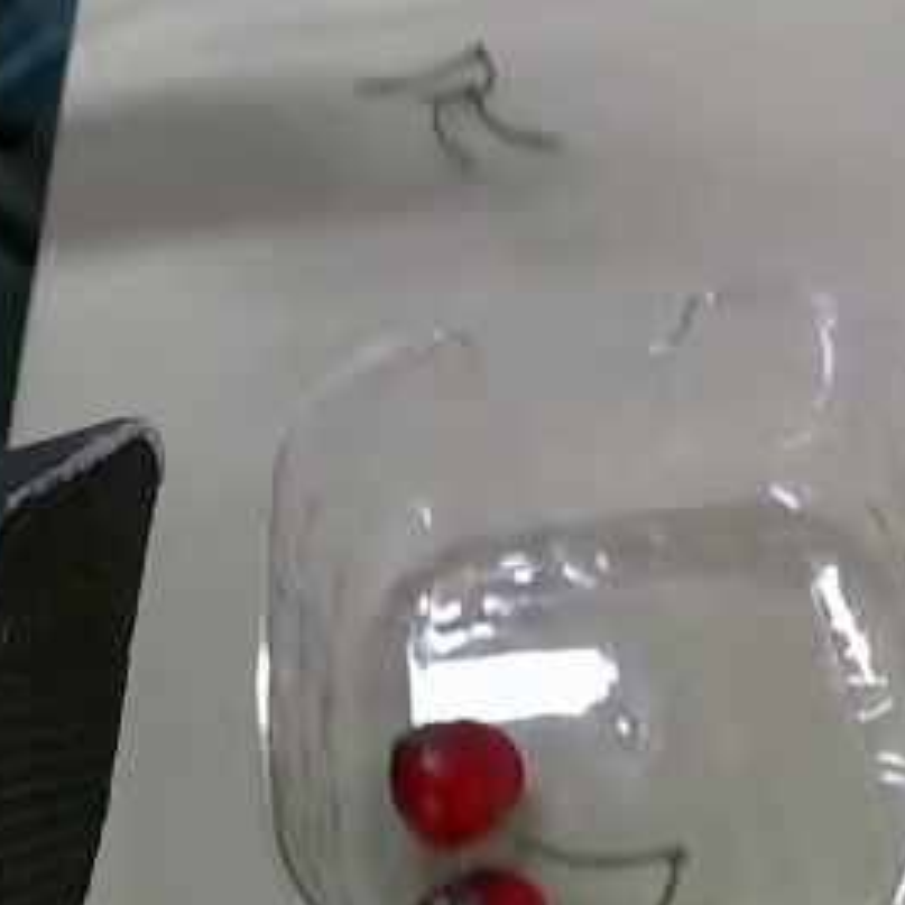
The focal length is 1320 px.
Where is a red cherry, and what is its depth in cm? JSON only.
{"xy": [455, 768], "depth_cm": 29.1}
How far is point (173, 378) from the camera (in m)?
0.408
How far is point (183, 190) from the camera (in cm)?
46.6
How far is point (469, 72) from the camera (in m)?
0.490
